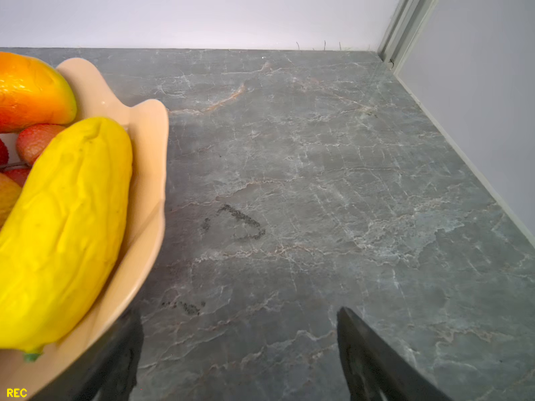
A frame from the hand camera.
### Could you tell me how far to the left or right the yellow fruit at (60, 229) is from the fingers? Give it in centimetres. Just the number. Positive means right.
-7.3

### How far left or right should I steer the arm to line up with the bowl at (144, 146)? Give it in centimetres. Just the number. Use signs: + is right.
-6.0

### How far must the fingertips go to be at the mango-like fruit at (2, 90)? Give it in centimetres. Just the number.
20.2

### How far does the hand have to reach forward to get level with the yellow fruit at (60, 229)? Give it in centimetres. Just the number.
1.7

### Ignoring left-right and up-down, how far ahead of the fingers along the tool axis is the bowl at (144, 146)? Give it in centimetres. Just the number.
8.6

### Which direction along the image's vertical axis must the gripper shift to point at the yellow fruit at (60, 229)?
up

